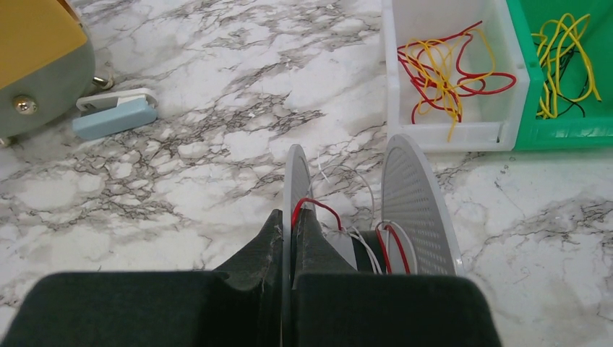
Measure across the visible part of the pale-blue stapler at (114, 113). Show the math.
Actual span ~ 5.0 cm
Opposite edges: (110, 93), (118, 132)
Span in the image = sqrt((118 - 110)**2 + (132 - 93)**2) = 40 px
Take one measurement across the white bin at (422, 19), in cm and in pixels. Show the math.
Actual span ~ 12.0 cm
Opposite edges: (387, 75), (528, 75)
Span in the image = 528 - 387 = 141 px
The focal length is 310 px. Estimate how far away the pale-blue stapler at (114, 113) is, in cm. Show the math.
Depth = focal length * actual span / span in the image = 310 * 5.0 / 40 = 38.8 cm
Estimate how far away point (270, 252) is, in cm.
9.1
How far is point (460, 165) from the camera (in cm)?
32.9
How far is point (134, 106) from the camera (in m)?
0.386
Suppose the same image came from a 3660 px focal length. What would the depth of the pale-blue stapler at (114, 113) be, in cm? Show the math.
Depth = focal length * actual span / span in the image = 3660 * 5.0 / 40 = 457.5 cm
